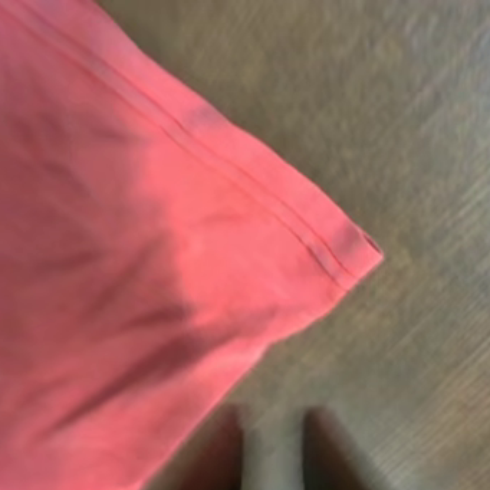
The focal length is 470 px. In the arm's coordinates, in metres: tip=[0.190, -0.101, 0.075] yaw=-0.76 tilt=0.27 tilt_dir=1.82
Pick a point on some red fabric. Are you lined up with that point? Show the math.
Red fabric: at (78, 249)
Going straight down, the gripper lands at: (323, 287)
Gap right in the image ≈ -0.104 m
Gap up in the image ≈ 0.008 m
Image right, in the arm's axes = (cos(yaw), sin(yaw)) = (cos(-0.76), sin(-0.76)) = (0.725, -0.689)
Image up, in the arm's axes = (-sin(yaw), cos(yaw)) = (0.689, 0.725)
Move = gap right × image right + gap up × image up = -0.104 × (0.725, -0.689) + 0.008 × (0.689, 0.725) = (-0.070, 0.077) m
New position = tip + move = (0.190, -0.101) + (-0.070, 0.077) = (0.120, -0.024) m
Length of the move = √((-0.070)² + 0.077²) = 0.104 m
Lined up (within 0.02 m)? 0.104 ≥ 0.02, so no
